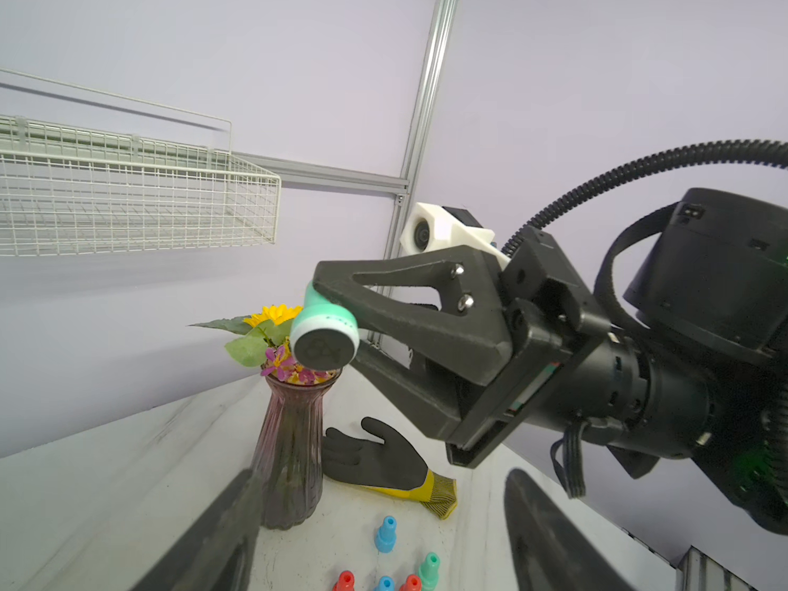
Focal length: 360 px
Question: Should the teal stamp go down or up in the frame in order to reach the flower vase?
Answer: Down

Question: does moving the teal stamp to the flower vase mean bringing it closer to the camera or farther from the camera?
Answer: Farther

Question: Would the gripper need to travel left to come in line with the flower vase, which stays still? True or false?
Answer: True

Question: Quick check: is the hand left or right of the teal stamp in the frame?
Answer: Right

